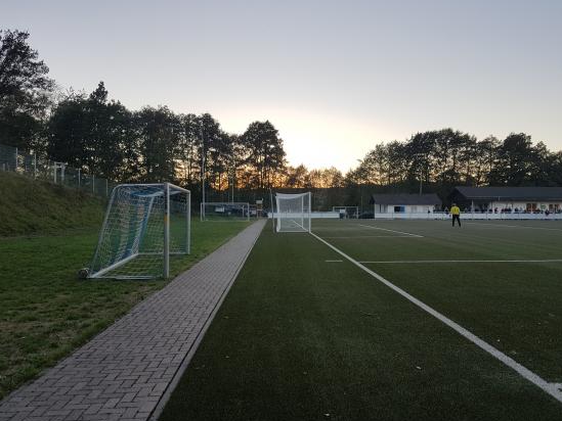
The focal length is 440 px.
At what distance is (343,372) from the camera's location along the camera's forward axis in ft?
13.7

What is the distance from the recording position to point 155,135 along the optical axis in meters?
69.2

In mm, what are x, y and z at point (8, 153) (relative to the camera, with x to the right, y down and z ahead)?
(-17874, -3736, 29054)

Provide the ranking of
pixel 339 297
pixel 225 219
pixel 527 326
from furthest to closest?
pixel 225 219 > pixel 339 297 > pixel 527 326

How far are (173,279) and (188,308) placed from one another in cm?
297

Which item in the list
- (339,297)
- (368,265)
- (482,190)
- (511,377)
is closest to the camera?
(511,377)

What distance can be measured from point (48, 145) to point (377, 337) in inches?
2270

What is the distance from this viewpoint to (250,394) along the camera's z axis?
369 centimetres

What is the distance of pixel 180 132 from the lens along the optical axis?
7669cm

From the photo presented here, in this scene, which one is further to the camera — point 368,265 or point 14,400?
point 368,265

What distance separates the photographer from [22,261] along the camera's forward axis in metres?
12.5

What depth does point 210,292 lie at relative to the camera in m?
8.30

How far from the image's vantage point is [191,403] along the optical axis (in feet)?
11.6

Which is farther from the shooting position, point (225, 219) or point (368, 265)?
point (225, 219)

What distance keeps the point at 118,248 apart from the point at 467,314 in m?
9.63

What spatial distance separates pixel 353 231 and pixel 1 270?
2170cm

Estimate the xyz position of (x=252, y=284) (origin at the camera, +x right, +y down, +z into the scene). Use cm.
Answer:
(-60, 155, 916)

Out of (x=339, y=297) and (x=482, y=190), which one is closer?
(x=339, y=297)

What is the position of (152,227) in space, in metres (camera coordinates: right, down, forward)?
(-5.49, 0.72, 18.73)

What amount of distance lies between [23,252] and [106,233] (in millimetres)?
4901

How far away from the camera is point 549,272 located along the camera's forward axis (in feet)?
34.7

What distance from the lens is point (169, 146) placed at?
67289 millimetres

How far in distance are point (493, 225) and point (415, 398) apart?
39614mm
